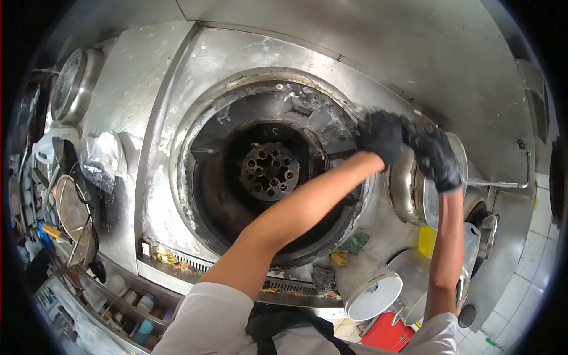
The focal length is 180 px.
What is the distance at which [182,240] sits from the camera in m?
0.504

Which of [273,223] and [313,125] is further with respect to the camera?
[313,125]

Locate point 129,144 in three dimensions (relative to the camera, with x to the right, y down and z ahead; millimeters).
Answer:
(-469, -114, 377)

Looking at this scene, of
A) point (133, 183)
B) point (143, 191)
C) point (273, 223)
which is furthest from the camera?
point (143, 191)

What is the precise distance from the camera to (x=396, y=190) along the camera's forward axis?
52.9cm

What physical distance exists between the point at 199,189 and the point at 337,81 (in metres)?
0.495

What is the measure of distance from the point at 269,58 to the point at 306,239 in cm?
51.5

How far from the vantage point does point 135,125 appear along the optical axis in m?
0.368

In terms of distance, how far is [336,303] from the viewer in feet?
2.028

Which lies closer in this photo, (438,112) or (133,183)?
(133,183)

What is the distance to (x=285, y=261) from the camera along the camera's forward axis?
43.0 centimetres

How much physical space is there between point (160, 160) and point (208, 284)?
45.0cm

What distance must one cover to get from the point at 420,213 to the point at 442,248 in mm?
270

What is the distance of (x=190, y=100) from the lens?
0.436 m

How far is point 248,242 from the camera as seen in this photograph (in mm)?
230

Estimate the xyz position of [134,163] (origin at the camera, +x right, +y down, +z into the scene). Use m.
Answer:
(-0.447, -0.056, 0.388)

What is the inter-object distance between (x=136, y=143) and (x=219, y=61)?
345 mm

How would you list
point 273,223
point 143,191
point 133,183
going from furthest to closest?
point 143,191, point 133,183, point 273,223

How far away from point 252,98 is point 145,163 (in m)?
0.397

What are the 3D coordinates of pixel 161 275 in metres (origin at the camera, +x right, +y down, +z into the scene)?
(-0.425, 0.310, 0.442)

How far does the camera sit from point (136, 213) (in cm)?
42.8

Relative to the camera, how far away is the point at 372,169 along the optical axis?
278 mm

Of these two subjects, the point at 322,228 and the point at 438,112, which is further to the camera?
the point at 438,112
